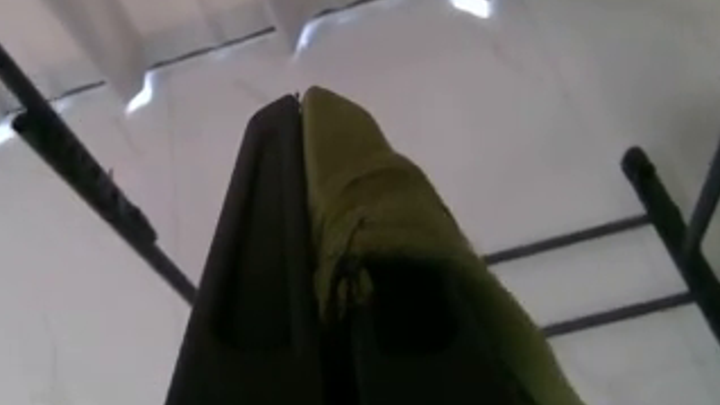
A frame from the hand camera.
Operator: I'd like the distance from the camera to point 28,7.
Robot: Point 28,7 sits about 1.44 meters away.
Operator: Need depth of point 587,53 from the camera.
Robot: Roughly 1.49 meters.
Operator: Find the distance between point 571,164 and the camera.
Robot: 1.38 meters or so.
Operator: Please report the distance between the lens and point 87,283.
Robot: I'd estimate 1.43 meters.
